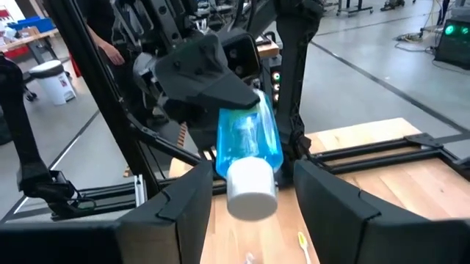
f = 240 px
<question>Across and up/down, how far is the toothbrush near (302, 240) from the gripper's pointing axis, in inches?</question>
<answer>Right by 4.9 inches, then down by 12.3 inches</answer>
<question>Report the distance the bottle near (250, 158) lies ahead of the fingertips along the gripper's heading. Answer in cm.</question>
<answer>0.7 centimeters</answer>
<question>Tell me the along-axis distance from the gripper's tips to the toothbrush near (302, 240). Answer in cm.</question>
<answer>26.6 centimeters</answer>
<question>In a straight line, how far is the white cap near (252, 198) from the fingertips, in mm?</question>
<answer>16 millimeters</answer>
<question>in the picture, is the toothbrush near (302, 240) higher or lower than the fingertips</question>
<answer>Lower</answer>
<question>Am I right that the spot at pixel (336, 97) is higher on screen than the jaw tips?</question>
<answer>Yes</answer>
